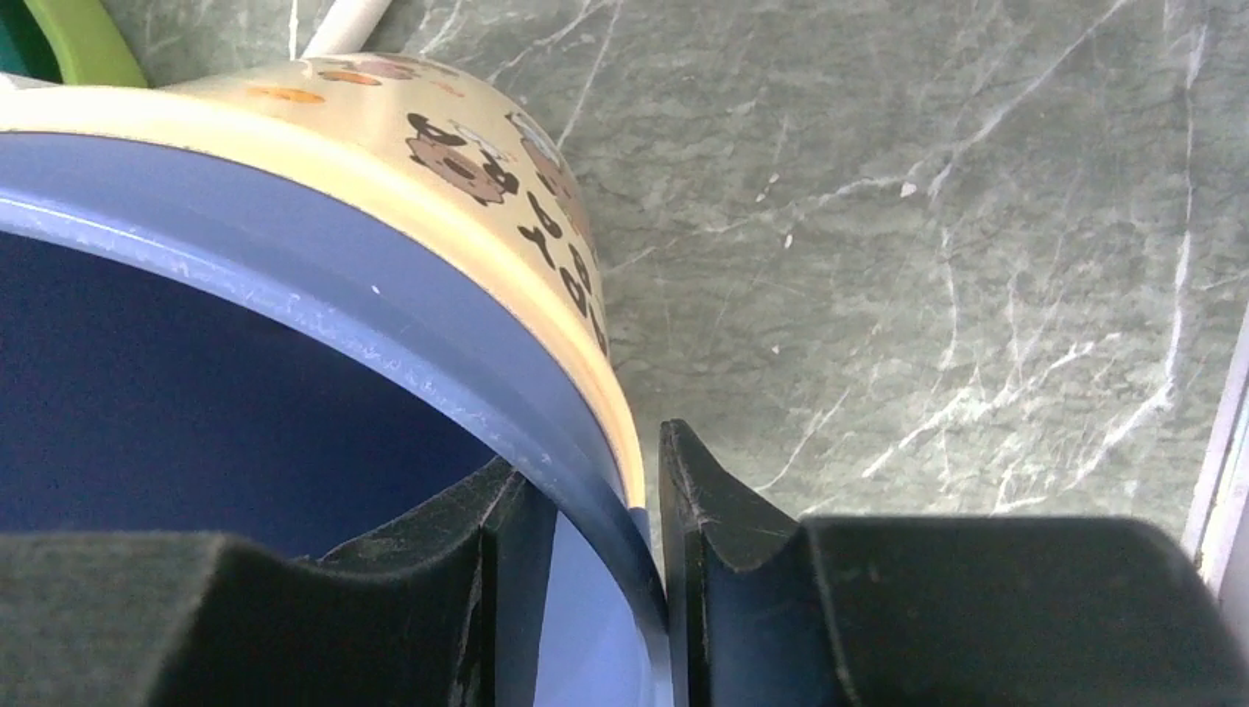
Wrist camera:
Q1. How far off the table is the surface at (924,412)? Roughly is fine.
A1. It's 0.00 m up.

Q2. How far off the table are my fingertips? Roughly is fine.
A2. I'd estimate 0.27 m.

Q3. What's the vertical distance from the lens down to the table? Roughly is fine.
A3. It's 0.41 m up.

